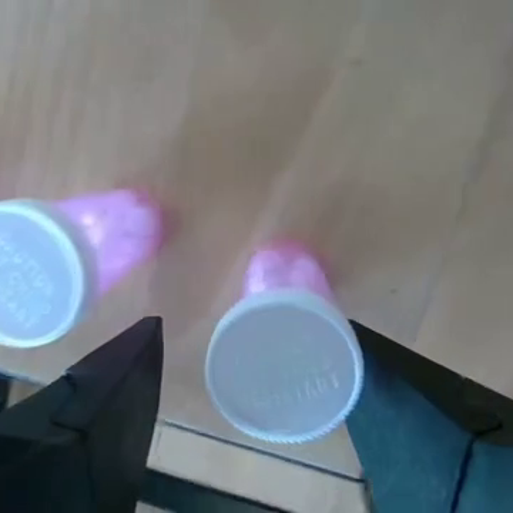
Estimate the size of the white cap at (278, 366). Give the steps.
Actual span ≈ 2.6 cm
Edges: (205, 366), (362, 366)
Span in pixels = 362 − 205 = 157 px
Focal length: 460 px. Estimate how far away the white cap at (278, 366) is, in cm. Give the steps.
Distance from the camera = focal length × actual span / span in pixels = 460 × 2.6 / 157 = 7.6 cm
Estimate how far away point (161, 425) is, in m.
0.16
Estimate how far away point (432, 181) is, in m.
0.12
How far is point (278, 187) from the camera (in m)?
0.13
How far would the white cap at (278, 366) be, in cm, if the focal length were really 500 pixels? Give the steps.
Distance from the camera = focal length × actual span / span in pixels = 500 × 2.6 / 157 = 8.3 cm
